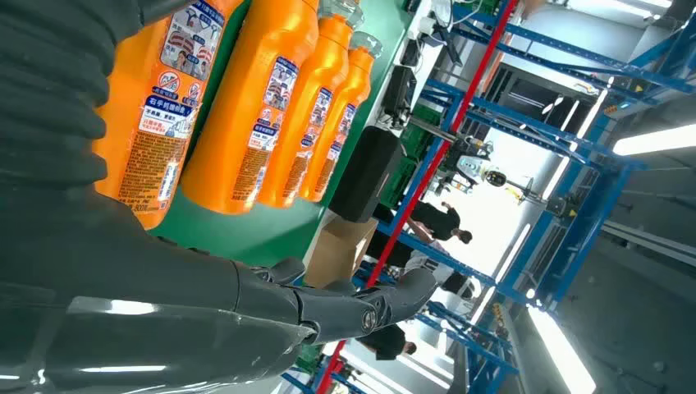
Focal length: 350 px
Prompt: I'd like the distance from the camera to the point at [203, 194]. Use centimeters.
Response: 38.2

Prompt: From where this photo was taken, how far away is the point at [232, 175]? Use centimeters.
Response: 38.2

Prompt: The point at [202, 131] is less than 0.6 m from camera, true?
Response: Yes

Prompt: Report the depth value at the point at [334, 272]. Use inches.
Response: 42.4

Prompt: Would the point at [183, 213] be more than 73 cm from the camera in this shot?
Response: No

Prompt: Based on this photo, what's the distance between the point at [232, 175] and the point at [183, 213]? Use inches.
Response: 4.5

